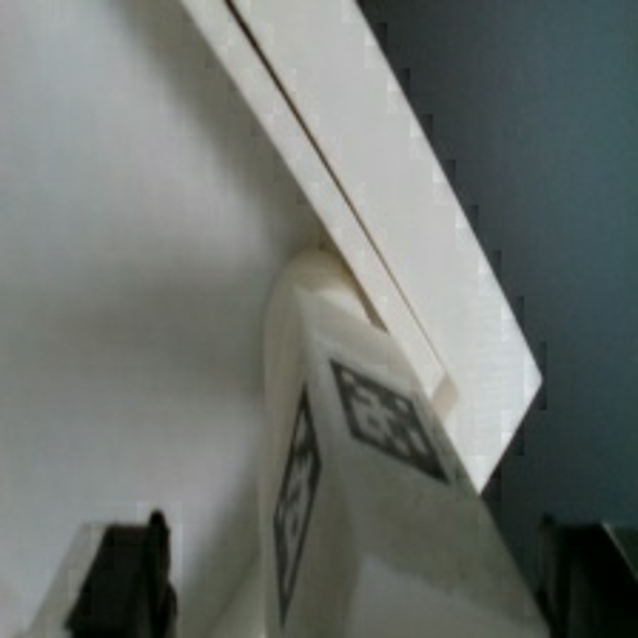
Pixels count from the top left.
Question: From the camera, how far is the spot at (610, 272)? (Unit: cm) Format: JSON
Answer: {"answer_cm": 17.1}

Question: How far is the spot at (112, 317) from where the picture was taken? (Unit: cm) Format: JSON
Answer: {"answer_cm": 13.8}

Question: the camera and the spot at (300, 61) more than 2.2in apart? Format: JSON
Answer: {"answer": true}

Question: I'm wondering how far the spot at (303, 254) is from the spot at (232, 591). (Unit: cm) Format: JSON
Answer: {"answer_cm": 7.5}

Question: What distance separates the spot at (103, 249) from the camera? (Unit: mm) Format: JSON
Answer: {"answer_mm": 134}

